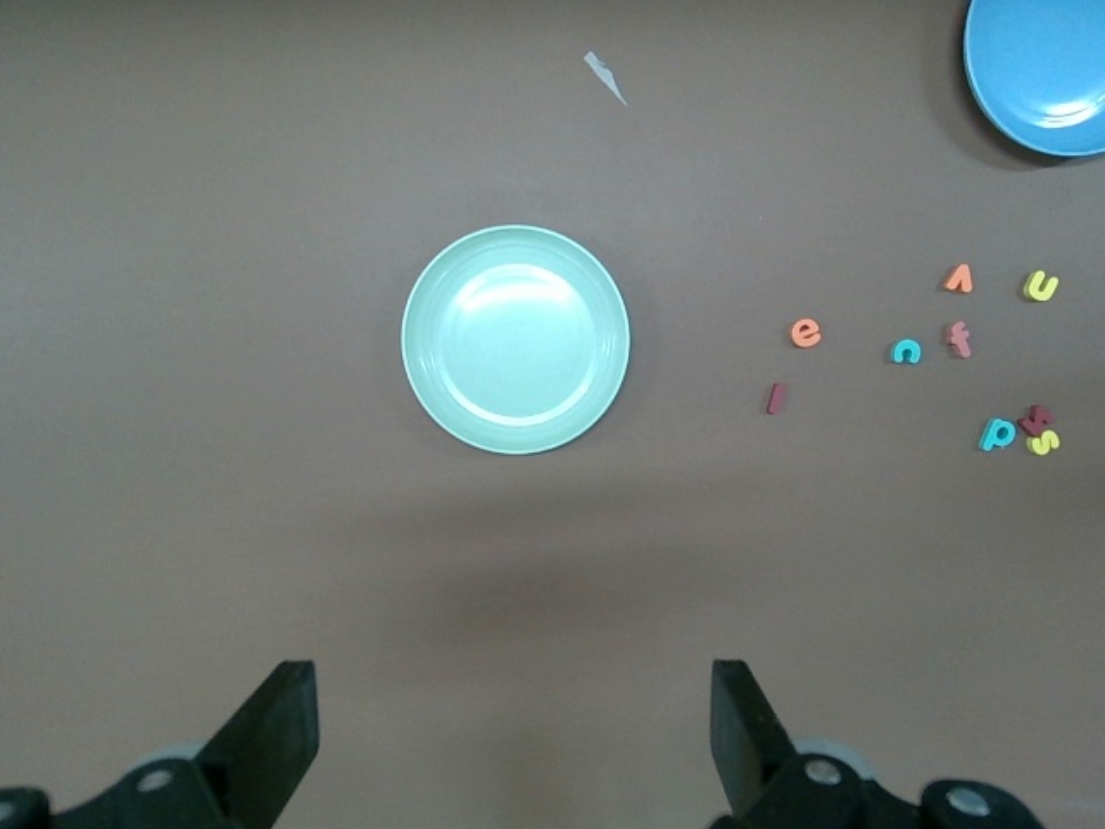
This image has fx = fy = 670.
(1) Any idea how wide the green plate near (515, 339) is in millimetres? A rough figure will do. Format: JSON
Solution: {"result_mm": 199}
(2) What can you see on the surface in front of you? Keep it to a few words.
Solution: Two plates, colourful small letters, a pale scrap
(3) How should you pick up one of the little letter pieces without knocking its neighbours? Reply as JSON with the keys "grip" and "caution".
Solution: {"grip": "close the fingertips gently on opposite edges of the piece, low to the surface", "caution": "start with a piece that stands apart, since some are touching each other"}
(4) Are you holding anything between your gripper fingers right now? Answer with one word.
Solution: No
